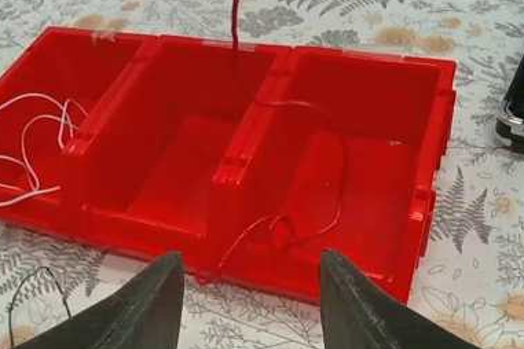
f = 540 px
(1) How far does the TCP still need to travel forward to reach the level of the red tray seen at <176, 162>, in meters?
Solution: It's 0.239 m.
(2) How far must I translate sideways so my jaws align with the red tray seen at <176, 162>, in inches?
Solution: Probably 2.6 in to the left.
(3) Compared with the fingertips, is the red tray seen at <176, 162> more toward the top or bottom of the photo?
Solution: The red tray seen at <176, 162> is closer to the top edge than the fingertips.
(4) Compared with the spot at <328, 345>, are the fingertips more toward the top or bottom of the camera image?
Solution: The fingertips are nearer the top of the camera image than the spot at <328, 345>.
